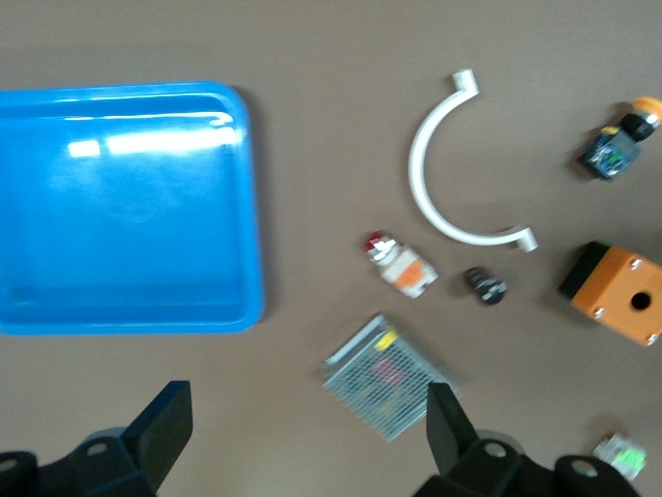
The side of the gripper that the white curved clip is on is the right.
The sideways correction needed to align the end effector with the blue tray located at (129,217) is 22.1 cm left.
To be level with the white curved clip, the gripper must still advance 23.7 cm.
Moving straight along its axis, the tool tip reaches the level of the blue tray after 29.3 cm.
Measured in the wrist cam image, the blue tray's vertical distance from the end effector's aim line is 7.6 cm up.
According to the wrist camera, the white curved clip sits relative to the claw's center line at 20.6 cm up.
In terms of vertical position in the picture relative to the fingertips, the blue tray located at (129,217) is further up.
